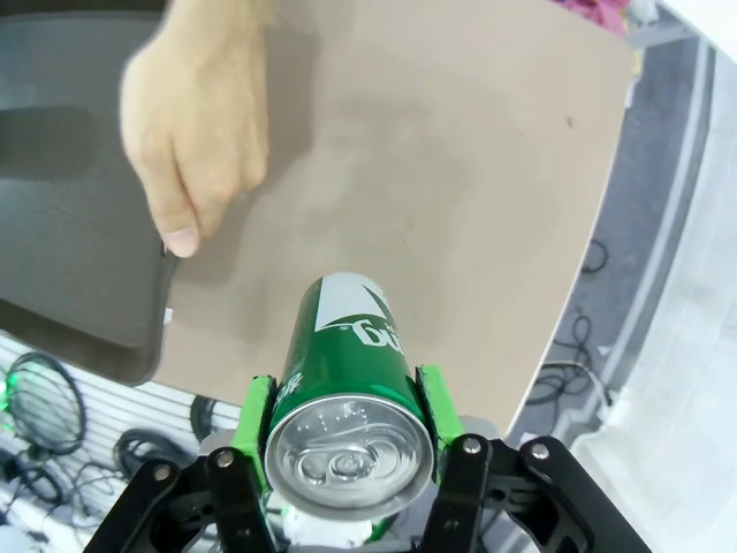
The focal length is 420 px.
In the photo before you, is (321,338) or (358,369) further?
(321,338)

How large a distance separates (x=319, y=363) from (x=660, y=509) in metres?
1.50

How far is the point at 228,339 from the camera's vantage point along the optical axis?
19.30 inches

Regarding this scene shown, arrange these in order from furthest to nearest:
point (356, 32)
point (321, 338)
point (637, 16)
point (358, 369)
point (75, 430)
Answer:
point (637, 16)
point (75, 430)
point (356, 32)
point (321, 338)
point (358, 369)

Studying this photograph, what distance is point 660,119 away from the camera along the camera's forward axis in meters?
1.26

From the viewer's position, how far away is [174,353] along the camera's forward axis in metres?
0.49

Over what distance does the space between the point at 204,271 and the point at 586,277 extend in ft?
4.55

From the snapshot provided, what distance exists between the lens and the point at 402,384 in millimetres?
130

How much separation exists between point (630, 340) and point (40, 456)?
199.3 cm

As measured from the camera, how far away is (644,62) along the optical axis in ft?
3.94

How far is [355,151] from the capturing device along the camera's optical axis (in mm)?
432

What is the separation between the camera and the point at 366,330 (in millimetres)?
160

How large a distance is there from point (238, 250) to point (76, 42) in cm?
31.4

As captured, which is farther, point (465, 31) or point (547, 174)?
point (547, 174)

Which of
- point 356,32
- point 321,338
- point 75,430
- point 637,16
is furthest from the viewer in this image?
point 637,16

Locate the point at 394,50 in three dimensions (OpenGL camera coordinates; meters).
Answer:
(0.027, 0.252, -0.400)

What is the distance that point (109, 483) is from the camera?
0.72 metres

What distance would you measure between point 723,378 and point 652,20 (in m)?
1.28

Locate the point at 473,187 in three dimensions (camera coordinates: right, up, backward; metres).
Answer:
(0.116, 0.110, -0.448)

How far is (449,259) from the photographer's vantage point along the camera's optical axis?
472mm

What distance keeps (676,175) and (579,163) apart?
4.438 feet

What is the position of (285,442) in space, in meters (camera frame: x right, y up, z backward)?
(-0.025, -0.047, -0.117)
